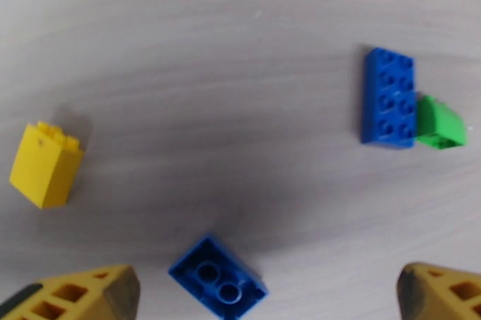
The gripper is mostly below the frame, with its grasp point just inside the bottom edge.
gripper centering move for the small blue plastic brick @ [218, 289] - 0.03 meters left / 0.05 meters down
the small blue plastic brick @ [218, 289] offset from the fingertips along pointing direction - 0.04 meters
